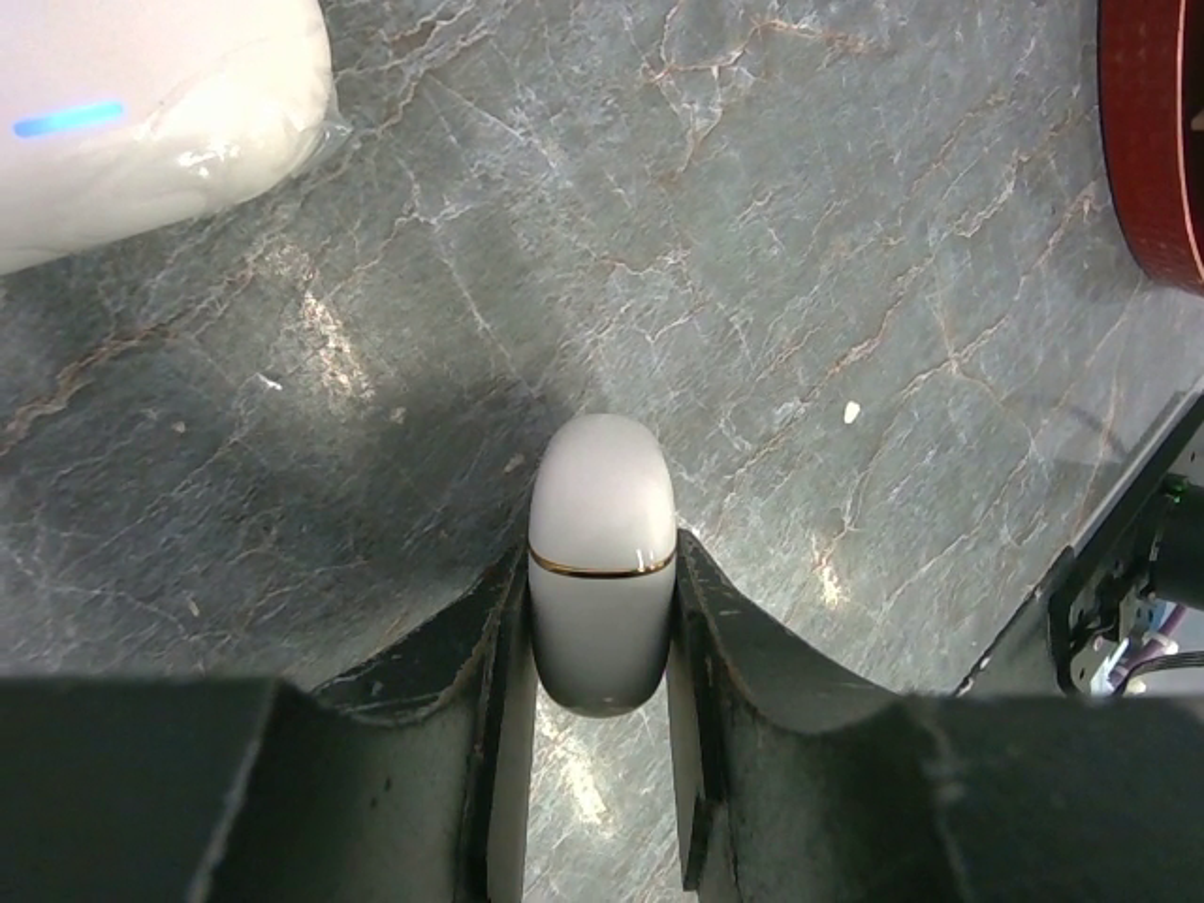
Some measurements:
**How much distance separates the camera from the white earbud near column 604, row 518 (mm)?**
Approx. 107 mm.

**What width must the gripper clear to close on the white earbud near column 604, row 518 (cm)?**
Approx. 2.2 cm.

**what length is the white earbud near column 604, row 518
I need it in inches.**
Approx. 1.9 in.

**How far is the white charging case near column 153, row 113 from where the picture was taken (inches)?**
Approx. 3.2 in.

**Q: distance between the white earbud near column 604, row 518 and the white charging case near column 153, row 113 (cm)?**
Approx. 7.3 cm.

